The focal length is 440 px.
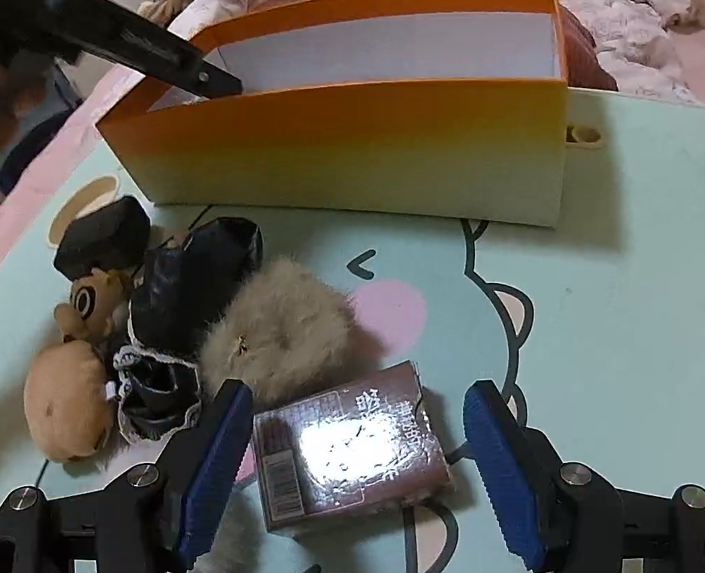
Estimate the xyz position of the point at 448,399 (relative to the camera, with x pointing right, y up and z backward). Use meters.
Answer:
(0.031, -0.037, -0.136)

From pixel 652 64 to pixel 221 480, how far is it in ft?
1.749

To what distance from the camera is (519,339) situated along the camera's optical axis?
14.1 cm

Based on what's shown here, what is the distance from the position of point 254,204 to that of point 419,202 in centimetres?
8.8

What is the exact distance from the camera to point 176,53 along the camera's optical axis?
0.144m

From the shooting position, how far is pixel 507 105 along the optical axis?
0.119m

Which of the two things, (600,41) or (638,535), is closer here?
(638,535)

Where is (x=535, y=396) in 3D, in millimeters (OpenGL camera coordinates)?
(59, -36, -128)

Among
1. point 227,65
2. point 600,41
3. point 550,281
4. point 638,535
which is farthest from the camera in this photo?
point 600,41

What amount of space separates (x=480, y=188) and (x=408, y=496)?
0.109 metres

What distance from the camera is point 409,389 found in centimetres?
12.0

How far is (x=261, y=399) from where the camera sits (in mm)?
127

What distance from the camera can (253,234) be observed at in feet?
0.507

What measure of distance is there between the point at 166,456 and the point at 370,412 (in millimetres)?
58

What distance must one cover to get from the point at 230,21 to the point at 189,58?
13.8 centimetres

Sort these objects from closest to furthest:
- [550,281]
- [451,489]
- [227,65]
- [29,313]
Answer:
[451,489]
[550,281]
[29,313]
[227,65]

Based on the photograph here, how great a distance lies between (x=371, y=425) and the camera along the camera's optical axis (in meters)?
0.117

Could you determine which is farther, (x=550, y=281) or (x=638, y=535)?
(x=550, y=281)

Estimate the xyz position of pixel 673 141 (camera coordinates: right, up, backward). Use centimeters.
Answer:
(16.8, 7.5, -17.3)

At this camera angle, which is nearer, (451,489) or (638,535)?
(638,535)

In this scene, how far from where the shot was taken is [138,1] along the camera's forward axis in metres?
1.131

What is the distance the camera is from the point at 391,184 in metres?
0.168
